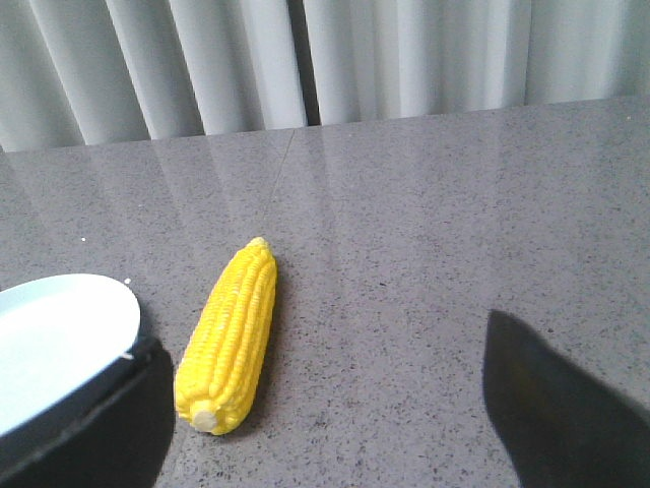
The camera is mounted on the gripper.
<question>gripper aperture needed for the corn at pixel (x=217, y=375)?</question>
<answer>roughly 5 centimeters</answer>
